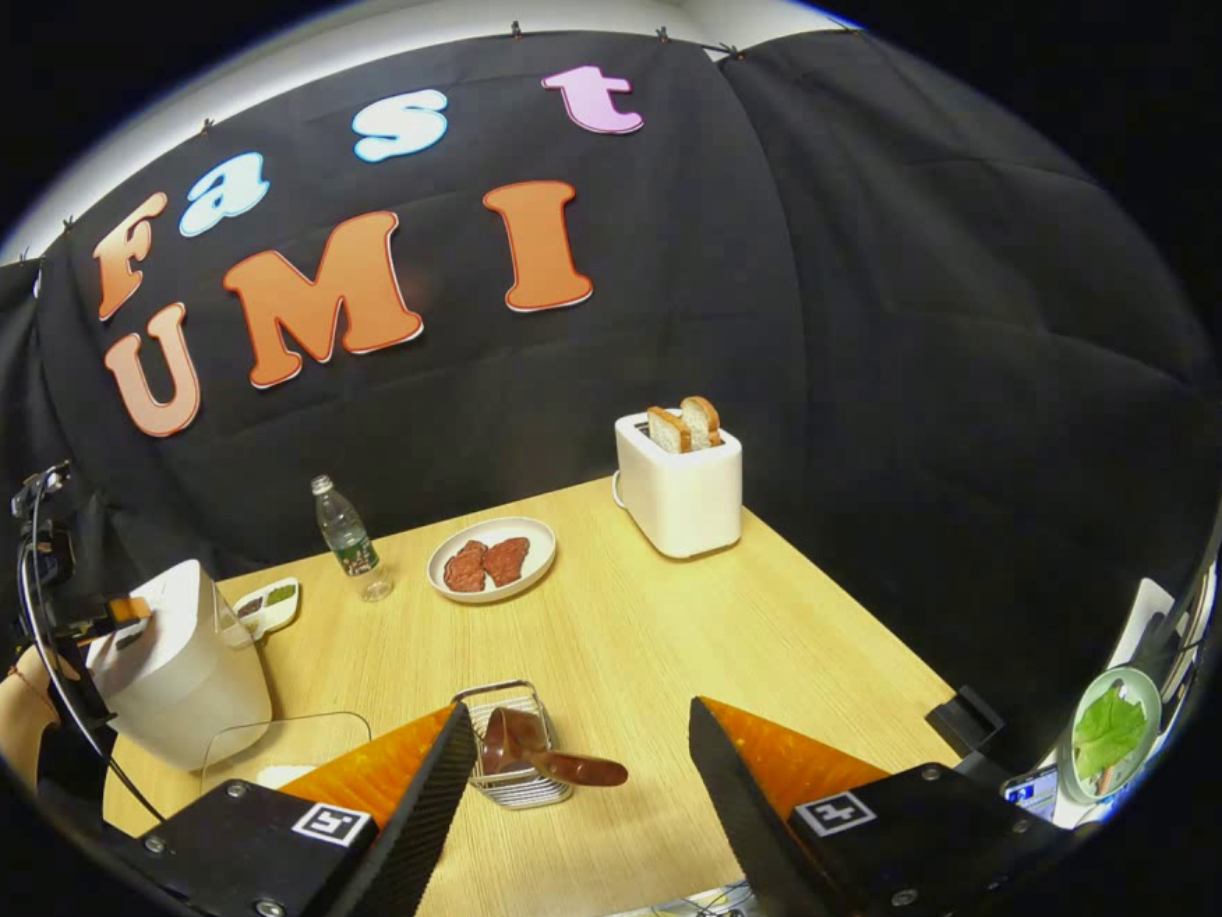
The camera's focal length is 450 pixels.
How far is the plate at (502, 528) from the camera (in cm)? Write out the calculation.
True span ≈ 20.1 cm
Edges: (430, 581), (555, 539)
Span in pixels = √((555 - 430)² + (581 - 539)²) = 132 px
Depth = focal length · true span / span in pixels = 450 · 20.1 / 132 = 68.5 cm
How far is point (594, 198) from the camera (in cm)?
65.0
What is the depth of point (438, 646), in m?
0.502
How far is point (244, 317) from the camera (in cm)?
61.6
